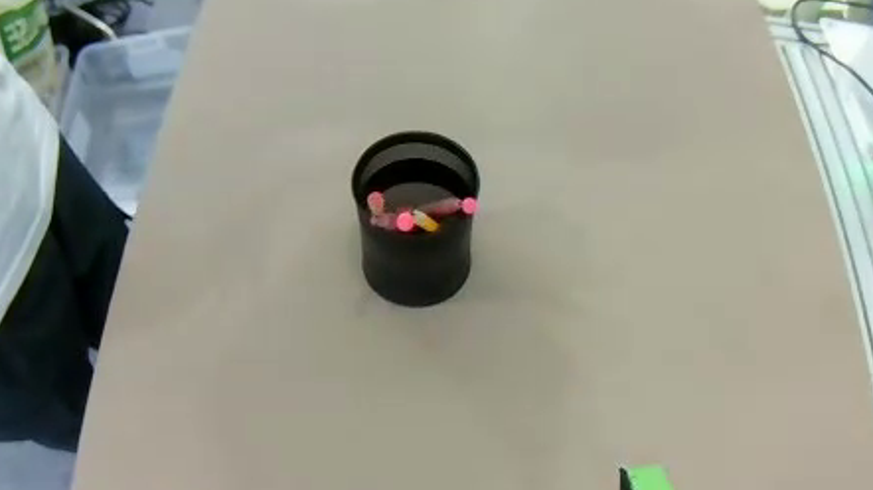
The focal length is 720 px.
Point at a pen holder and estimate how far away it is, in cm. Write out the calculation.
Pixel: (415, 265)
Endpoints: (415, 133), (415, 305)
Size in pixels = 305 - 133 = 172 px
True size: about 12.1 cm
Depth = focal length * true size / size in pixels = 720 * 12.1 / 172 = 50.7 cm
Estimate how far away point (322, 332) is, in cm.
51.5
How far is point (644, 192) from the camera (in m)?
0.568
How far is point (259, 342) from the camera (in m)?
0.511
